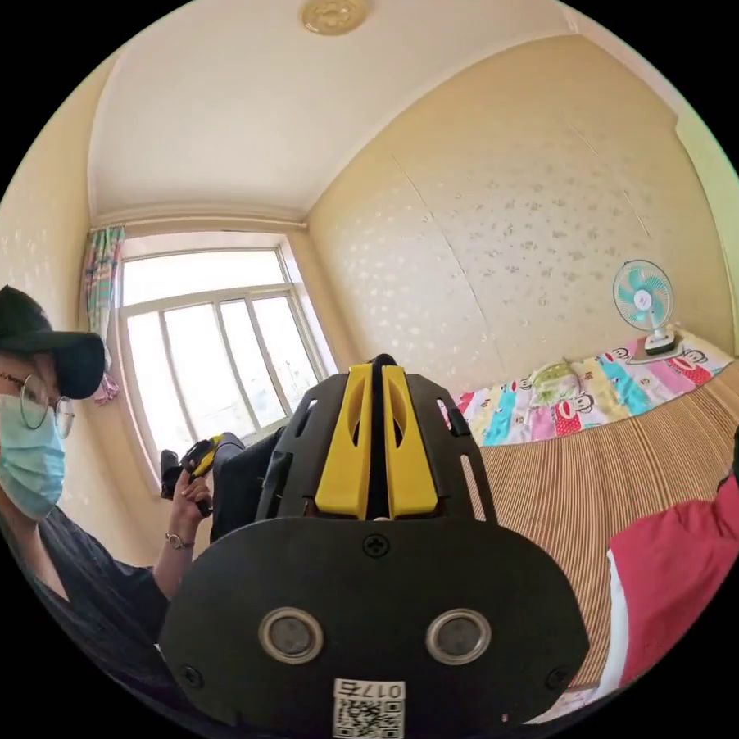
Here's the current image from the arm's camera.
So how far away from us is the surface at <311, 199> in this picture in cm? ~211 cm
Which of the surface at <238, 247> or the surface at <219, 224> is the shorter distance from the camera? The surface at <219, 224>
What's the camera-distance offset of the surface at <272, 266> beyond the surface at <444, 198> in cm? ~105 cm
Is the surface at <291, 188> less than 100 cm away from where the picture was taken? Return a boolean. False
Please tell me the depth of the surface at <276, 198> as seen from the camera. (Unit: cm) ~189 cm
